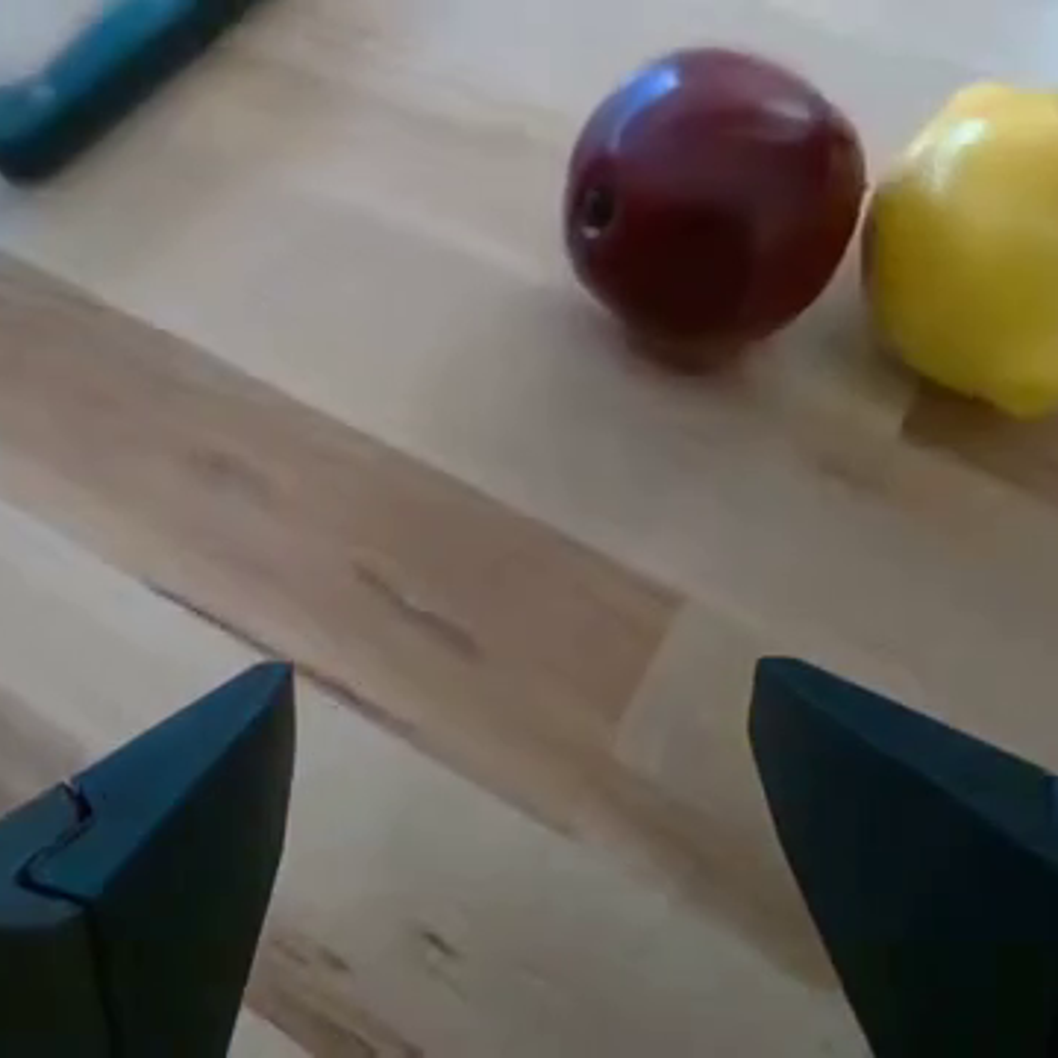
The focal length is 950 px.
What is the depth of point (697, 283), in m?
0.150
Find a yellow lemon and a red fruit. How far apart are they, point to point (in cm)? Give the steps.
Yellow lemon: at (1015, 224), depth ~ 14.2 cm
Red fruit: at (715, 166), depth ~ 14.5 cm
Gap in the image plane ~ 4.6 cm
Depth gap = 14.5 - 14.2 = 0.3 cm
Total distance = sqrt(gap in the image plane**2 + depth gap**2) = sqrt(4.6**2 + 0.3**2) = 4.6 cm
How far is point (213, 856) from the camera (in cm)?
7.8
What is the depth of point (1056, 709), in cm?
14.7
